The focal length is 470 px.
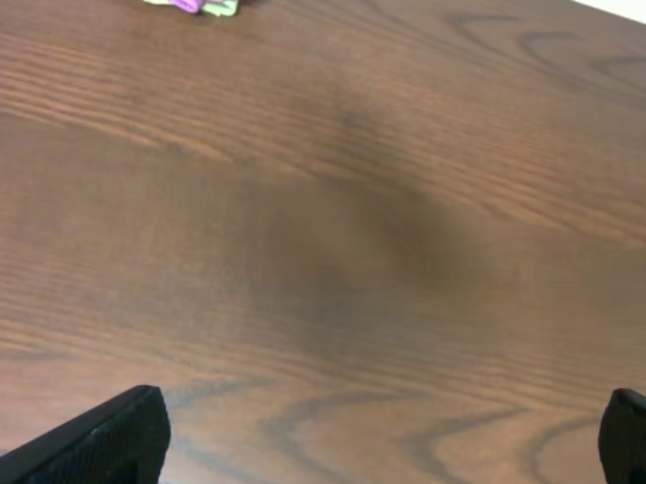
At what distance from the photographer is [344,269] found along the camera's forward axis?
0.41m

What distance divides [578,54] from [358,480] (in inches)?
21.50

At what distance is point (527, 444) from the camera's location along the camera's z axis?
378 mm

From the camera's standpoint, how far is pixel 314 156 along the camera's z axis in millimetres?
447

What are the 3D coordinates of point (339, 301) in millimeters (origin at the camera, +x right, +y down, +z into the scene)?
(15, 50, 400)

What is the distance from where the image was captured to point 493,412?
0.38 meters

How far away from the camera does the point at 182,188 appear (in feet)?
1.37

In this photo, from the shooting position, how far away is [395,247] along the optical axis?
42.5 centimetres

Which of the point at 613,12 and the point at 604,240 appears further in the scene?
the point at 613,12

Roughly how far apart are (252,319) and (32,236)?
6.94 inches

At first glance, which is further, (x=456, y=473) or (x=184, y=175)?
(x=184, y=175)

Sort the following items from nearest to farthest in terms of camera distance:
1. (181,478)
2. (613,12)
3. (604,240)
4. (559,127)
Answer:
1. (181,478)
2. (604,240)
3. (559,127)
4. (613,12)

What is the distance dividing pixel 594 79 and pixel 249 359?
517 mm

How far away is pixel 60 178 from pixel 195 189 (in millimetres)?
103

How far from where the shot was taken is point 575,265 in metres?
0.45

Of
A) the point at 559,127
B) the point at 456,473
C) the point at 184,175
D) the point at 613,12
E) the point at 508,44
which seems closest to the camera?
the point at 456,473

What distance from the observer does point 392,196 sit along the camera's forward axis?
0.44 metres

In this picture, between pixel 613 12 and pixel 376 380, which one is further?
pixel 613 12

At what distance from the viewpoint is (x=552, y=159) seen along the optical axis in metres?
0.49

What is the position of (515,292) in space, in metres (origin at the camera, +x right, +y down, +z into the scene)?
(0.181, 0.048, 0.426)

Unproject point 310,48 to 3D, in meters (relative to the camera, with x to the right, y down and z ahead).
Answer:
(-0.012, -0.199, 0.492)

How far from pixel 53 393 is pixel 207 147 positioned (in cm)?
22.4

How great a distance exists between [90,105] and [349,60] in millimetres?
246
